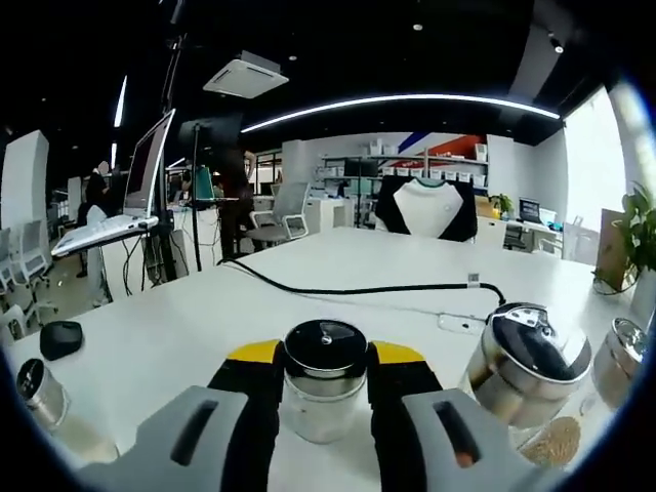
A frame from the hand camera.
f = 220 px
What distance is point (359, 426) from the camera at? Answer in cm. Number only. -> 12.0
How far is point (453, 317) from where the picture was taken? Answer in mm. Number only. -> 259
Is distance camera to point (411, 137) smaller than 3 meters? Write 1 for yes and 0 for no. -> 0
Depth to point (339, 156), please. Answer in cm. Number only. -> 533.8
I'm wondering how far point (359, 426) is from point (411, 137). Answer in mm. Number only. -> 5485
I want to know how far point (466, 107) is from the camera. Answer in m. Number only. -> 3.002
